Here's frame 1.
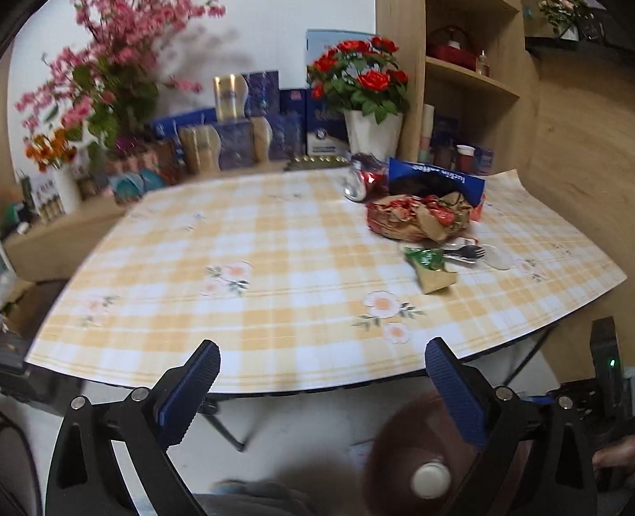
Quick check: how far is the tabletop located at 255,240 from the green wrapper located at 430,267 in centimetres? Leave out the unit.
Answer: 23.6
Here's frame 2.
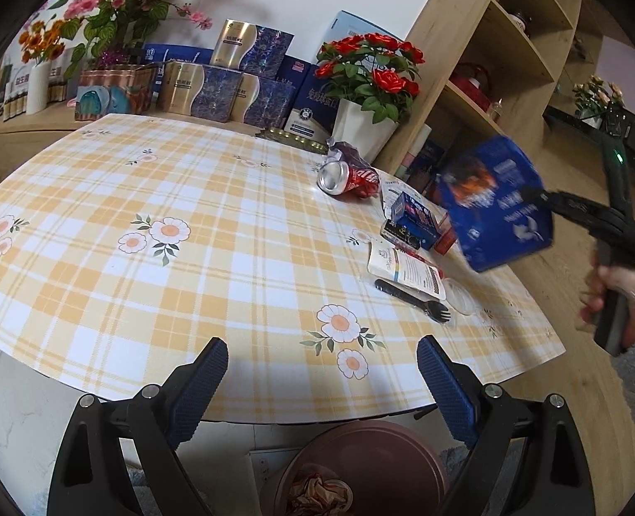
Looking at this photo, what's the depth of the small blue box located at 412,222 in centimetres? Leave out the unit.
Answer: 39.3
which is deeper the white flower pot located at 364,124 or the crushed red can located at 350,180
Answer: white flower pot
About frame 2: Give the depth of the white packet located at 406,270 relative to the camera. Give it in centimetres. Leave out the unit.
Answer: 29.3
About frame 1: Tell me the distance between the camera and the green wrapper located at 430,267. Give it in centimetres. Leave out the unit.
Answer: 26.4
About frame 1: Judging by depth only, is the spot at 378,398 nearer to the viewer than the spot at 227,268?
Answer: No
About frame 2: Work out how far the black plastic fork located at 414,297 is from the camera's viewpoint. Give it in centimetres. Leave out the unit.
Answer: 28.2
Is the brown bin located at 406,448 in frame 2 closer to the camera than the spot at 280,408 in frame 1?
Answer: Yes
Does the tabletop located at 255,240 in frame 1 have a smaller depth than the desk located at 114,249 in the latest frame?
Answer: No
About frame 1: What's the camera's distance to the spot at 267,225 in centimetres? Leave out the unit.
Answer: 39.6
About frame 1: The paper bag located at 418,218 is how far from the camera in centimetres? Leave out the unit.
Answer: 28.4
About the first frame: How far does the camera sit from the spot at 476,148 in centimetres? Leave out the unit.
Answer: 78.7
